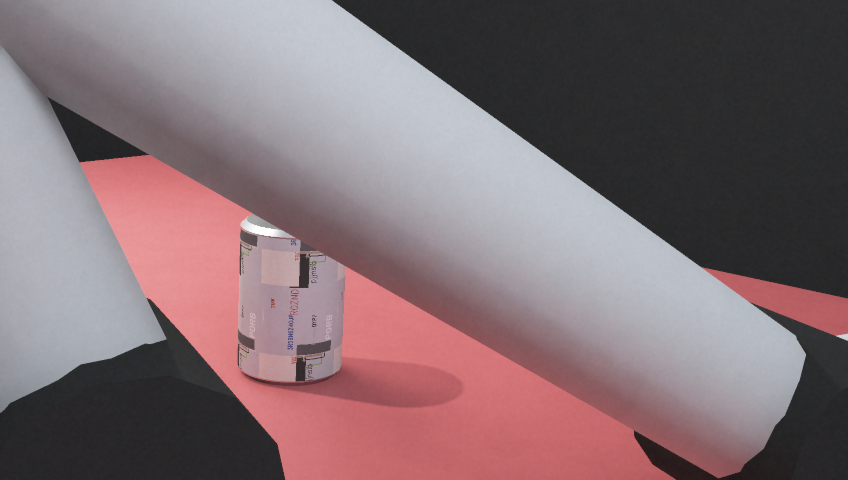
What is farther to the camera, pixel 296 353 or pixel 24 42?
pixel 296 353

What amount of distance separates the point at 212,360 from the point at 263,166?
0.493 m

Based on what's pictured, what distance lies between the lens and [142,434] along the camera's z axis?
30.7 centimetres

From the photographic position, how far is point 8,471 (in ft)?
0.958

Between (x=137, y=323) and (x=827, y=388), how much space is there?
0.907 ft

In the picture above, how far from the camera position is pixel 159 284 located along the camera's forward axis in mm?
979

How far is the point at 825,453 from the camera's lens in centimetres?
44.4

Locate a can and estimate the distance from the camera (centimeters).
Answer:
[287,308], 74.0 centimeters

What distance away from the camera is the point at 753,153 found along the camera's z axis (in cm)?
353.5

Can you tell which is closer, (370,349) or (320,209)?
(320,209)

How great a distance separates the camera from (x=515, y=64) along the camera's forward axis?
3819mm

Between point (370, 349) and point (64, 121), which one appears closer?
point (370, 349)

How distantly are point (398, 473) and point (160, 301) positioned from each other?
37.1cm

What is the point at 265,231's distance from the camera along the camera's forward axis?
734mm

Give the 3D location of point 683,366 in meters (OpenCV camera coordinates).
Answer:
(0.099, 0.048, 0.418)

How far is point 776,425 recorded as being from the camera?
44.9 cm

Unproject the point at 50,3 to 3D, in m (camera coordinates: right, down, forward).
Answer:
(-0.097, -0.062, 0.286)

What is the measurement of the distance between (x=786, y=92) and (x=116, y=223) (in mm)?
2737
